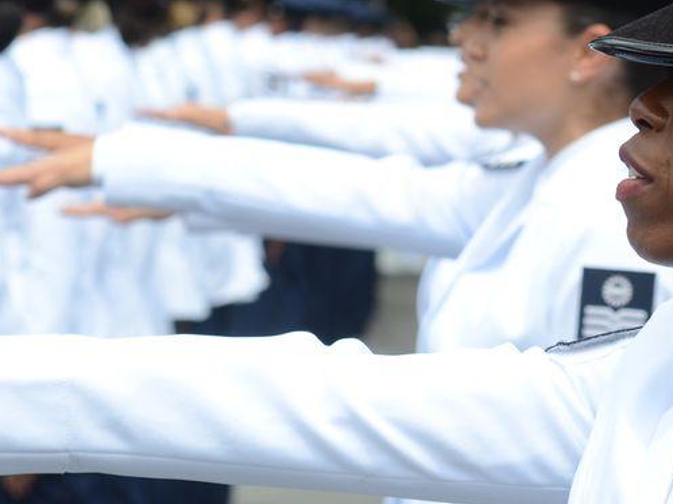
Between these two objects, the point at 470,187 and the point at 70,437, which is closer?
the point at 70,437

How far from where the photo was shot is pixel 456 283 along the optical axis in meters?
3.54

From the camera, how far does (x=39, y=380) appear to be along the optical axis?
206 cm

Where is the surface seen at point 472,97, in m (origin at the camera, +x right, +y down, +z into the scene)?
(0.22, -0.25, 3.75)

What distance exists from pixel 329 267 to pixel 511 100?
12655mm

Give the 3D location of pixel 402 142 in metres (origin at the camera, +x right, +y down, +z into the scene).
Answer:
(0.17, -0.28, 5.84)

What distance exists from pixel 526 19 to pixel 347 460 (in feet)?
5.15

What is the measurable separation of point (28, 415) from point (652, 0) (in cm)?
180

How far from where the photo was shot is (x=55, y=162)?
11.5 feet

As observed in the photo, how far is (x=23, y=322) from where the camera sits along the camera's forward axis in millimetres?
6282

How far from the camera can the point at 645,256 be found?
6.67 ft

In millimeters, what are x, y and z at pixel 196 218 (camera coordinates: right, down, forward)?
(-242, -57, 3925)

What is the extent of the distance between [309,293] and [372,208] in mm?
10856

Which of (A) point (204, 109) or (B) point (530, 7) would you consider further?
(A) point (204, 109)

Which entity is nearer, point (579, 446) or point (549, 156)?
point (579, 446)

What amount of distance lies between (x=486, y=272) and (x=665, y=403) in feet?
4.65

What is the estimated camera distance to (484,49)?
12.1 ft

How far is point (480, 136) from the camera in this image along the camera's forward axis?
5.91m

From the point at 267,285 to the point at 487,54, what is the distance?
9.08m

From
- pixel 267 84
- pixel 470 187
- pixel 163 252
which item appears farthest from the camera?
pixel 267 84

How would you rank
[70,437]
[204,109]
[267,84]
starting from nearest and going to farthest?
[70,437] < [204,109] < [267,84]

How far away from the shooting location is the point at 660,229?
6.53ft

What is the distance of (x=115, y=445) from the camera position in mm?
2107
